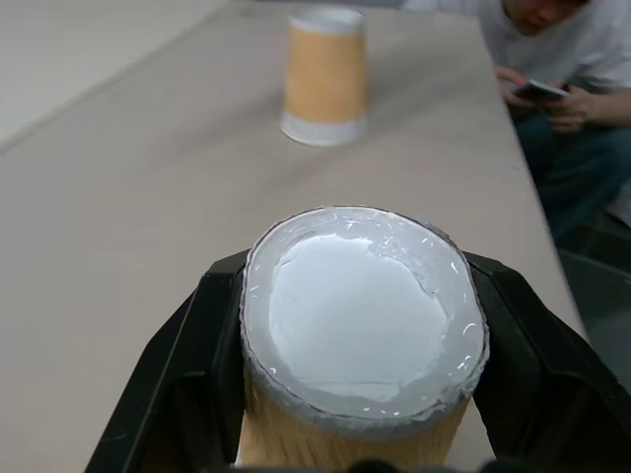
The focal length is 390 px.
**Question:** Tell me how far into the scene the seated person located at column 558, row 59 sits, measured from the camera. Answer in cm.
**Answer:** 90.5 cm

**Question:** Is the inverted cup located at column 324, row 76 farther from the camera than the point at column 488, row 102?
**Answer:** no

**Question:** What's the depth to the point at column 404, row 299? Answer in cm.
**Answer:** 7.2 cm

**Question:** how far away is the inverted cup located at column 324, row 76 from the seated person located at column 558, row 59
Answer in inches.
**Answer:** 35.6 in

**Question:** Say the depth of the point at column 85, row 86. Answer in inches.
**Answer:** 14.7 in

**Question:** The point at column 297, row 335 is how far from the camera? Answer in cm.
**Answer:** 6.7 cm

